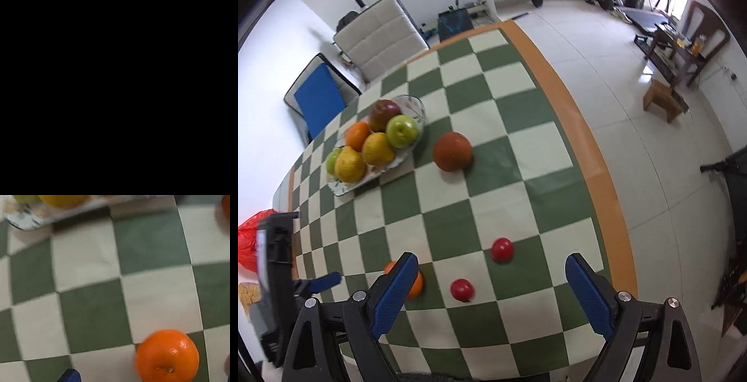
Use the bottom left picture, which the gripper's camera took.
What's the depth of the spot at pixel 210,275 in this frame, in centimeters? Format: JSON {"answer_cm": 17.6}
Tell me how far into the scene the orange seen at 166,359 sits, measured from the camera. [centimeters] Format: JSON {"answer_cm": 13.6}
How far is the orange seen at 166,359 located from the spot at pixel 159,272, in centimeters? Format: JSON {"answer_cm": 9.2}
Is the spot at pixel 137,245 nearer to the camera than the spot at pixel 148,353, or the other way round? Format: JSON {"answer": "spot at pixel 148,353"}
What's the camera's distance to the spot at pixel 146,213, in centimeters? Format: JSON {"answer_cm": 19.6}
